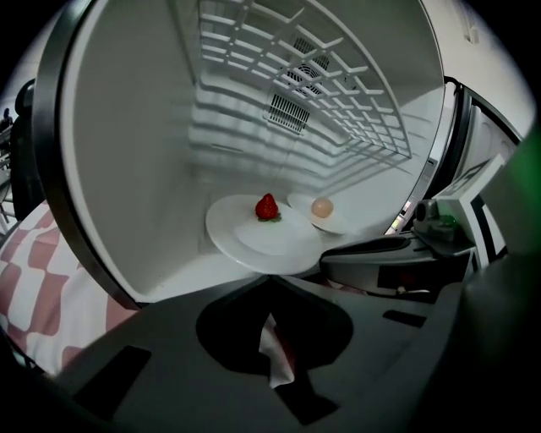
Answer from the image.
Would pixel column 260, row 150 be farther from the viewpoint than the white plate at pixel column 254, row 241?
yes
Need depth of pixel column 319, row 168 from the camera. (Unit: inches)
roughly 12.4 in
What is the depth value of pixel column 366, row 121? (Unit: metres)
roughly 0.148 m
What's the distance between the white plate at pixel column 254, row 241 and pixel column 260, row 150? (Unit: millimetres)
roughly 184 mm
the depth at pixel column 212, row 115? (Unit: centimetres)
roughly 16.5 cm
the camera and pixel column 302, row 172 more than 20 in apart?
no
